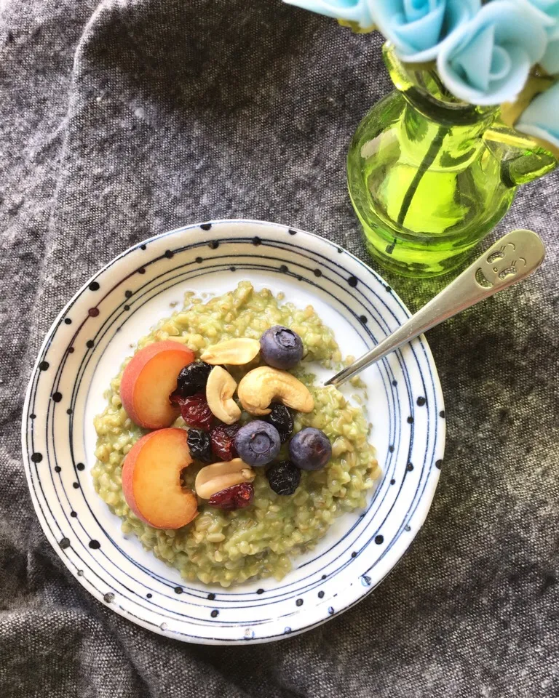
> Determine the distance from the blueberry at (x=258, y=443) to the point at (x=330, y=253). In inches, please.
roughly 3.3in
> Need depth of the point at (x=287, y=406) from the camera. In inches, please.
roughly 13.1in
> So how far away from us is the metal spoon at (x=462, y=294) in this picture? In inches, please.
roughly 13.1in
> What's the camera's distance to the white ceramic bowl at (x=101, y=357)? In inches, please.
roughly 14.6in
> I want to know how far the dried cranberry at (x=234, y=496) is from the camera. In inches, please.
roughly 12.8in
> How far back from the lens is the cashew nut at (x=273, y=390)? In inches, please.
roughly 13.0in
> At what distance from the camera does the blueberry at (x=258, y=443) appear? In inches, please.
roughly 12.6in
